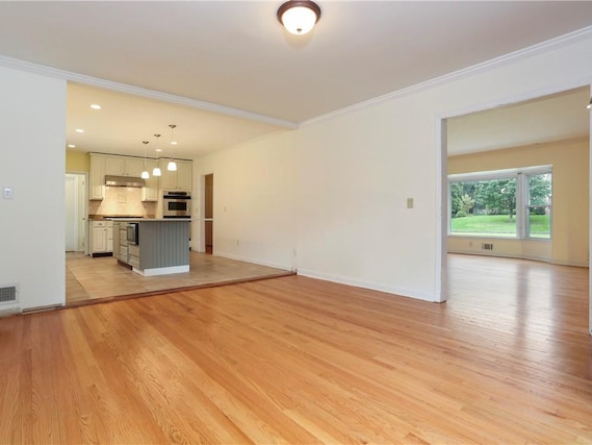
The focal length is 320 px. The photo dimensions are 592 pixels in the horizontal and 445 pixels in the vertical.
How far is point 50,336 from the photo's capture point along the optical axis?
2529 millimetres

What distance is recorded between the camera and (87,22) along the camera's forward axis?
248 cm

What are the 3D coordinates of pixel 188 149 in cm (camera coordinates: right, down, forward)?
(-249, -169, 737)

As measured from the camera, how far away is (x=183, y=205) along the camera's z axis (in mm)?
8392

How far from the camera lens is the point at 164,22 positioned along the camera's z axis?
8.20 ft

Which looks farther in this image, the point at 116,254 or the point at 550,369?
the point at 116,254

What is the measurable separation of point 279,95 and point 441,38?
77.4 inches

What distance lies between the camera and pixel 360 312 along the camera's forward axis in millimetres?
3352

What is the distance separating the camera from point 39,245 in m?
3.17

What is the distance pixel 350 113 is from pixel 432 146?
136 cm

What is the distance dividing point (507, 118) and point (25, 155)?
21.0ft

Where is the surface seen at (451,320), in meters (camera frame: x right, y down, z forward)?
(1.47, 0.93, 3.13)

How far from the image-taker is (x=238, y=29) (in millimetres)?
2626

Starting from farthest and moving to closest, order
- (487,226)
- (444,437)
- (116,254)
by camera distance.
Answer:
(487,226)
(116,254)
(444,437)

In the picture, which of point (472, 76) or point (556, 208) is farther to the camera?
point (556, 208)

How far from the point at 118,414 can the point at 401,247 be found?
339 cm

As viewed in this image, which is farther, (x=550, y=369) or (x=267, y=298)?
(x=267, y=298)

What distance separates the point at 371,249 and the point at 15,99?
14.1 feet

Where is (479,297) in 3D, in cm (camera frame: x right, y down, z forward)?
(226, 93, 408)

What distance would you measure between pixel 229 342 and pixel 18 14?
297 cm

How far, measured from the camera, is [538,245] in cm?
759

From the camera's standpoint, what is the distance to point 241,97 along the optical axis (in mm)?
4179

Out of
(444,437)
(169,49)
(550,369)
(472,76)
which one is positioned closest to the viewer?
(444,437)
